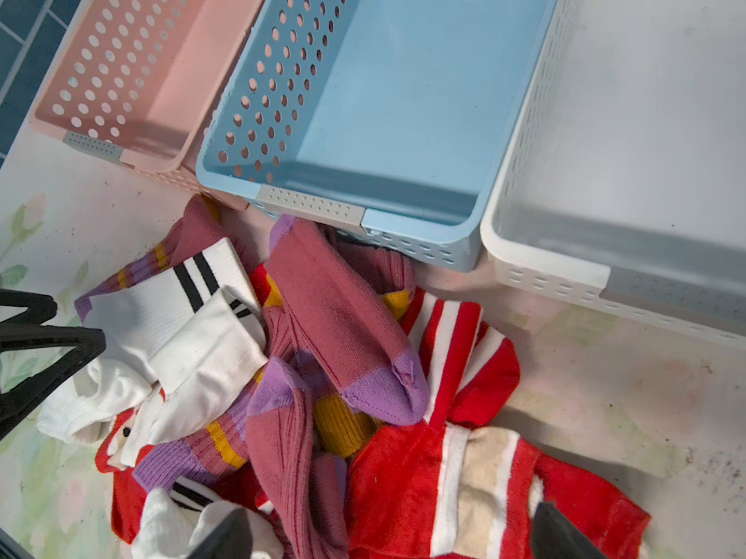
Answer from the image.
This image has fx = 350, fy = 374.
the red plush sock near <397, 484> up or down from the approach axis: Down.
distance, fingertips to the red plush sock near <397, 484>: 142 millimeters.
